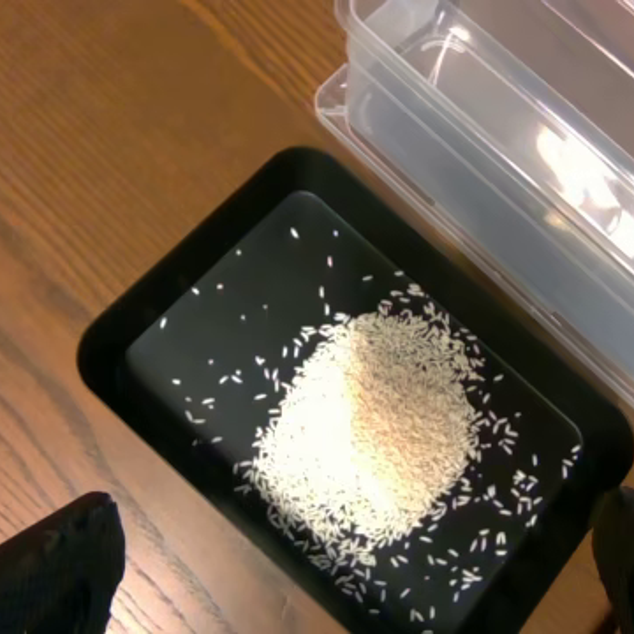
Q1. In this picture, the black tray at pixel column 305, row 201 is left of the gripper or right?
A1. Easy: left.

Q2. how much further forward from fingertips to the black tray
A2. Estimated 29.6 cm.

